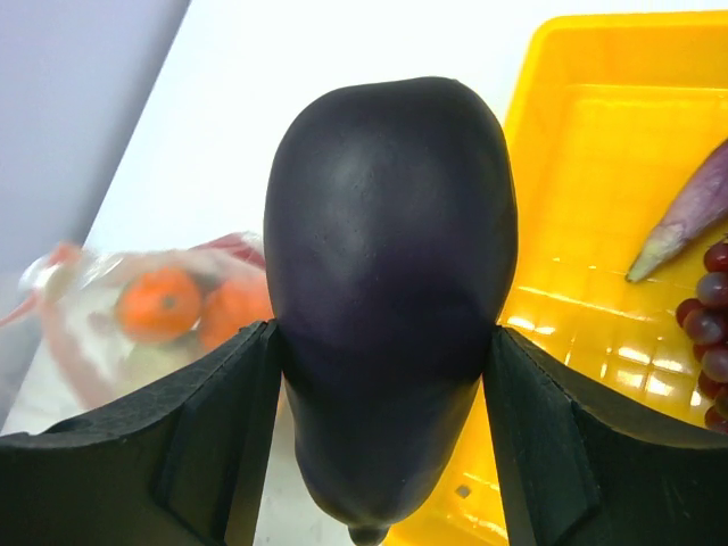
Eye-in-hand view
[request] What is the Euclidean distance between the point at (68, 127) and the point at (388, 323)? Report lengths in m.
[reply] ~0.678 metres
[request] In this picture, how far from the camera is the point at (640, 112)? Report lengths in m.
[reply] ~0.349 metres
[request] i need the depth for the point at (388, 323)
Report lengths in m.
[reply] ~0.119 metres
